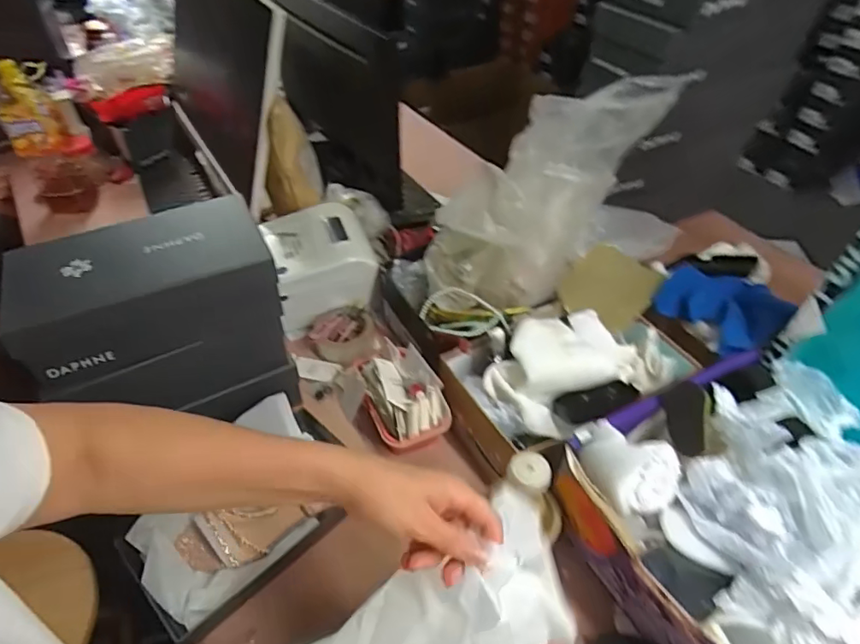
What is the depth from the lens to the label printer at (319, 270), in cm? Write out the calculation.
Edge pixels: (263, 222), (302, 335)
Real size across the view: about 20.9 cm
Size in pixels = sqrt((302 - 263)^2 + (335 - 222)^2) = 120 px
Focal length: about 540 px
Depth = focal length * real size / size in pixels = 540 * 20.9 / 120 = 94.0 cm
